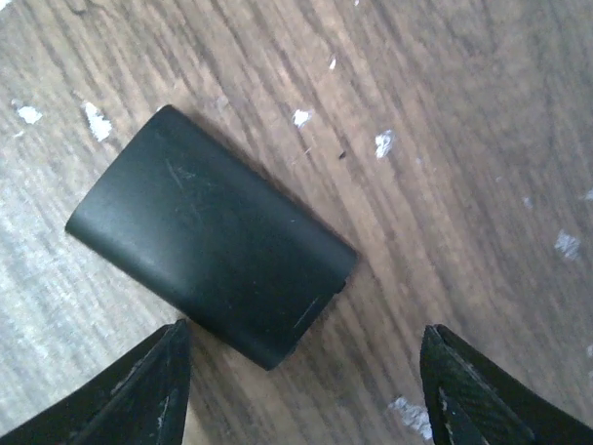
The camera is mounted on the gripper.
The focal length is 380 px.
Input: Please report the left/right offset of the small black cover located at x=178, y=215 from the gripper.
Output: 1.3 inches to the left, roughly.
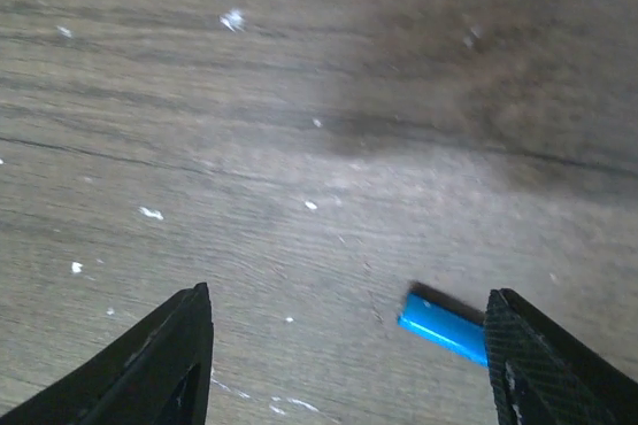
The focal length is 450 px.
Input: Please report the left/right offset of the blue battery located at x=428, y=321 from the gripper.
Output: 0.7 inches to the right, roughly.
